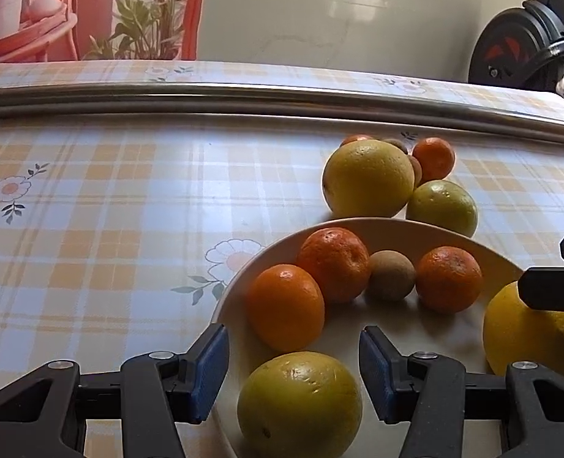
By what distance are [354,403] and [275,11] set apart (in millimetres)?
1422

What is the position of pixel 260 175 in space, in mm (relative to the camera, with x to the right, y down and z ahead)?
(-16, -39, 333)

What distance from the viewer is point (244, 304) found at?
20.6 centimetres

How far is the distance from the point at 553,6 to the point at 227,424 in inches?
54.12

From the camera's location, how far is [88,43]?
32.91 inches

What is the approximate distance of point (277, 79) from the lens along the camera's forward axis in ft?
1.601

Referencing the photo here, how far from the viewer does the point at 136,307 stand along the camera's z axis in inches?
8.95

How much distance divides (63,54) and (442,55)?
131.4 cm

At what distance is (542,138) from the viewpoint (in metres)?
0.452

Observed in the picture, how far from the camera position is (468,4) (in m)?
1.421

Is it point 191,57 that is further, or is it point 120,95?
point 191,57

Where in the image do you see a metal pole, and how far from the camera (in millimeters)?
(239, 104), 389 millimeters

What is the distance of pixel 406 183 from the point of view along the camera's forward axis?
280 millimetres

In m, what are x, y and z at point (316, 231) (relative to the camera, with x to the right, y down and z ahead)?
(0.019, 0.001, 0.249)

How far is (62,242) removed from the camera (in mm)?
255

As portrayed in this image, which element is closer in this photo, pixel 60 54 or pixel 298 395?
pixel 298 395

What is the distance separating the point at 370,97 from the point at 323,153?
8.6 cm
